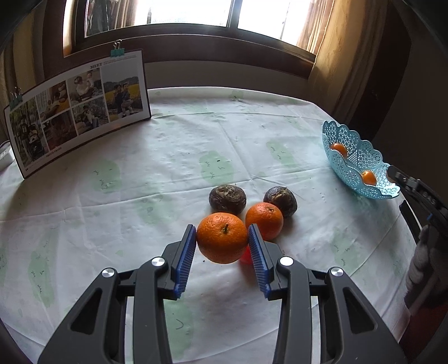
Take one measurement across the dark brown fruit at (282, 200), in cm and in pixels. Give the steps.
True size: about 4.1 cm
Edge pixels: (268, 189), (295, 211)
Apparent size = sqrt((295 - 268)^2 + (211 - 189)^2) = 35 px
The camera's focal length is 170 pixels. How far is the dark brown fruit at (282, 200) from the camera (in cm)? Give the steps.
Depth = focal length * true size / apparent size = 170 * 4.1 / 35 = 19.9 cm
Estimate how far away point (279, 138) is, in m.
0.32
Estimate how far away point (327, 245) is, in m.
0.17
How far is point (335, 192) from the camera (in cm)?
24.0
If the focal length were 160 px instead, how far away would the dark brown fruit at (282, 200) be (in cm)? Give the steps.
Depth = focal length * true size / apparent size = 160 * 4.1 / 35 = 18.7 cm
